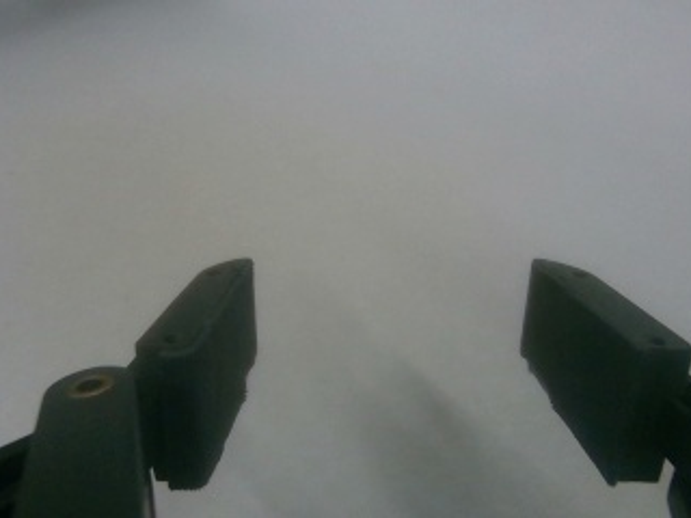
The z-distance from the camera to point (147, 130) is 23cm.
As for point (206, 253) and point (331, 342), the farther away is point (206, 253).
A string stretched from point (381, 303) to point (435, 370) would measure 3cm.
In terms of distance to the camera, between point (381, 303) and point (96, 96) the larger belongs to point (96, 96).
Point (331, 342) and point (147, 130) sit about 15cm from each other.
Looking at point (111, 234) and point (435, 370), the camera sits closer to point (435, 370).
